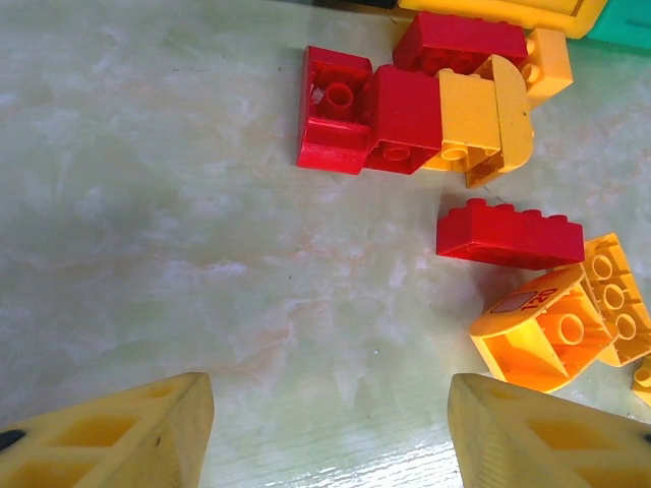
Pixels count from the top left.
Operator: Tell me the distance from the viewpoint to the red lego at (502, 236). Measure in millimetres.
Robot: ~184 millimetres
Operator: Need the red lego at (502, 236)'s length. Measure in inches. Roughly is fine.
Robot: ~3 inches
